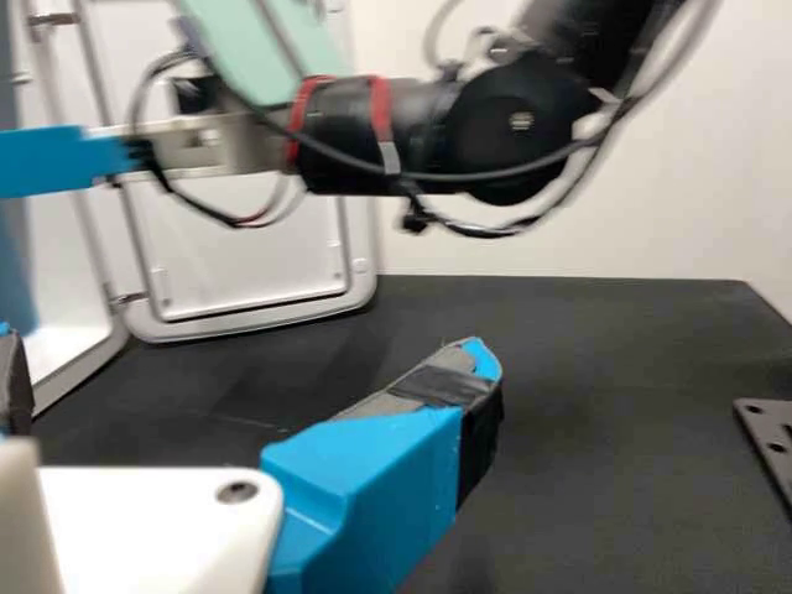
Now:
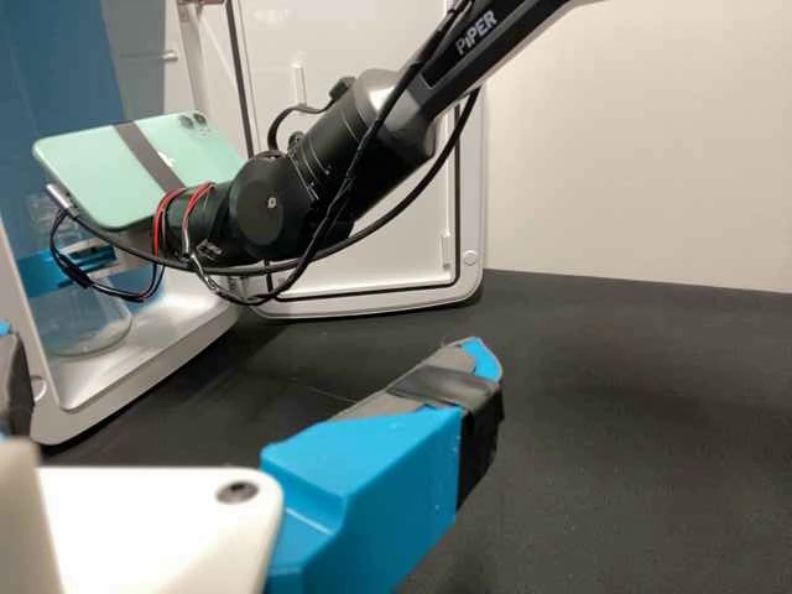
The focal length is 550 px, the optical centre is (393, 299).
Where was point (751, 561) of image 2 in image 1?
[592, 532]
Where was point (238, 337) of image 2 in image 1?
[124, 363]
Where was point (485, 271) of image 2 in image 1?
[379, 277]
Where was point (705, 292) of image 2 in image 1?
[581, 284]
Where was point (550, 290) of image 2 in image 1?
[442, 292]
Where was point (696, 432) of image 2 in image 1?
[557, 416]
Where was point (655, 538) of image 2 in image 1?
[509, 520]
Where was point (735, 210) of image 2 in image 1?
[601, 207]
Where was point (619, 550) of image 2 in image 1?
[475, 535]
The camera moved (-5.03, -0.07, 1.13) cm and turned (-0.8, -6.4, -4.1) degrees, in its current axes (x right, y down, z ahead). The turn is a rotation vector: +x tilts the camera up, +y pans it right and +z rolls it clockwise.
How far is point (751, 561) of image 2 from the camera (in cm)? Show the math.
Same point in image 1: (592, 532)
Lens distortion: small
With the camera's turn undone = (592, 532) rotated by (0.8, 6.4, 4.1) degrees = (645, 550)
Disparity in x = 645 - 751 = -106 px
Pixels from centre = 645 - 393 = 252 px
Depth = (focal length * move right - pixels from centre * move ahead) / disparity = (550 * (-5.03) - 252 * 1.13) / (-106) = (-2766.5 - 284.76) / (-106) = -3051.26 / (-106) = 28.8 cm
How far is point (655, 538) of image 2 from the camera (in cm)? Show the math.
Same point in image 1: (509, 520)
Lens distortion: small
With the camera's turn undone = (509, 520) rotated by (0.8, 6.4, 4.1) degrees = (558, 527)
Disparity in x = 558 - 655 = -97 px
Pixels from centre = 558 - 393 = 165 px
Depth = (focal length * move right - pixels from centre * move ahead) / disparity = (550 * (-5.03) - 165 * 1.13) / (-97) = (-2766.5 - 186.45) / (-97) = -2952.95 / (-97) = 30.4 cm
